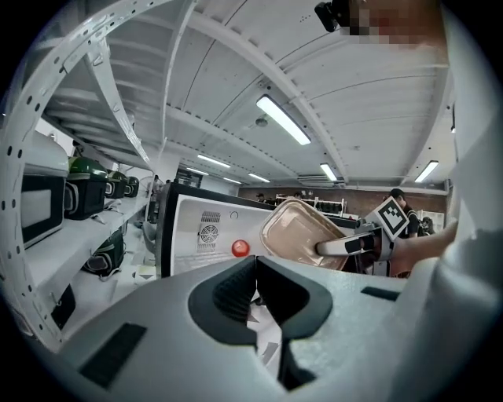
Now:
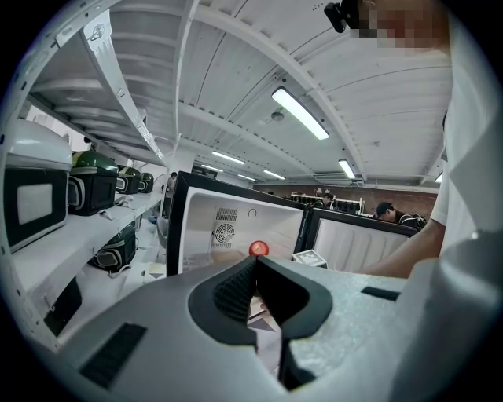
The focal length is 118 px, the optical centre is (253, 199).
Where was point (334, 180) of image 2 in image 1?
[317, 182]
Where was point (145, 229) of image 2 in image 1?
[131, 234]
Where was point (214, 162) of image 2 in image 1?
[199, 165]
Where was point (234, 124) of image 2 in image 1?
[220, 128]
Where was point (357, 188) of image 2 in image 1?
[340, 189]
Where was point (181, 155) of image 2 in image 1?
[166, 159]
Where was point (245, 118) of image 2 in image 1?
[231, 123]
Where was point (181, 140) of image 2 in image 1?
[167, 143]
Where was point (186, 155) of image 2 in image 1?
[171, 158]
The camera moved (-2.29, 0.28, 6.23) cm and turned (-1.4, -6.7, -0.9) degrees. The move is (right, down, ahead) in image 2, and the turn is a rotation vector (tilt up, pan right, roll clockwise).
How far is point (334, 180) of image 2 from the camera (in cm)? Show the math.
Match in image 1: (317, 182)
Lens distortion: too large to triangulate
Depth by eye ≈ 378.9 cm
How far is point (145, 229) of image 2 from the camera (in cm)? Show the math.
Match in image 1: (131, 234)
Lens distortion: too large to triangulate
Depth by eye ≈ 111.6 cm
